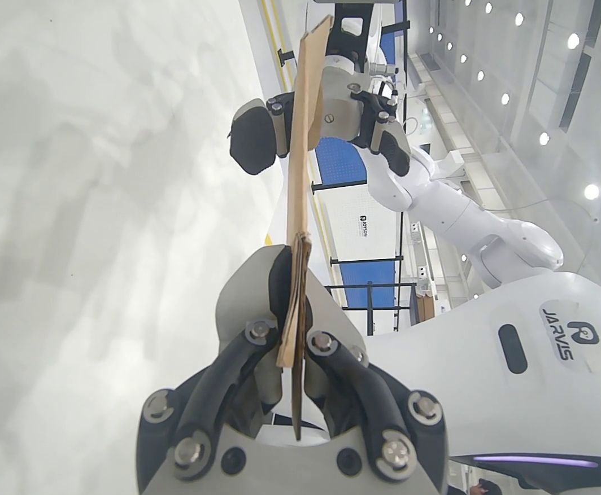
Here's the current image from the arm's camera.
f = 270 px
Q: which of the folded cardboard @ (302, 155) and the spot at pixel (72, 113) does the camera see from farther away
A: My answer is the spot at pixel (72, 113).
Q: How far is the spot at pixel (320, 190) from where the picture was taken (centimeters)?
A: Maybe 365.9cm.
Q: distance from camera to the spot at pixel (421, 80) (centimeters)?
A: 622.2cm from the camera.
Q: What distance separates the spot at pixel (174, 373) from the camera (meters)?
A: The spot at pixel (174, 373) sits about 0.289m away.
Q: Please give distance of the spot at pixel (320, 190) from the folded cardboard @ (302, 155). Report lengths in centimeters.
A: approx 362.5cm
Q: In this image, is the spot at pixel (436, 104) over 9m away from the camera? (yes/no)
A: no
